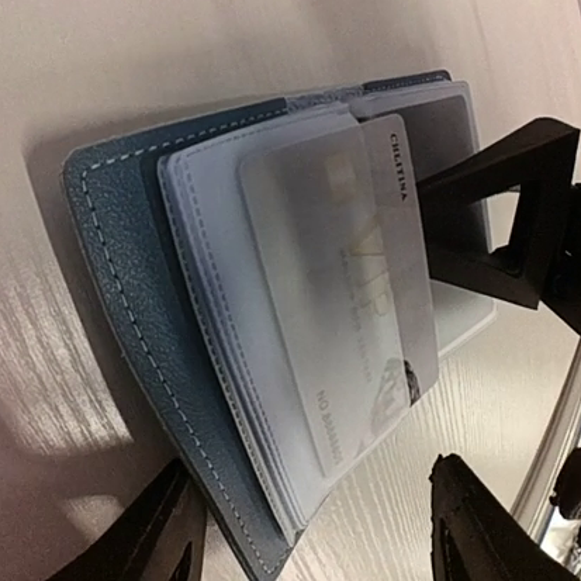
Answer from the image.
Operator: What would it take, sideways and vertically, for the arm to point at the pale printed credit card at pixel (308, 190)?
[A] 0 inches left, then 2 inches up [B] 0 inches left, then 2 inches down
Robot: A
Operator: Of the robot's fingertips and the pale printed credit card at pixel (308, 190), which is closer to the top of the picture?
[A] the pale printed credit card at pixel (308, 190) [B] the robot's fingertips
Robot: A
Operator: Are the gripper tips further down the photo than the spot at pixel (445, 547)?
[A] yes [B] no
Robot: B
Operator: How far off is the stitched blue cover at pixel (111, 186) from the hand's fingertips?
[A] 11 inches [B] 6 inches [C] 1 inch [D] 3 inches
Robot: D
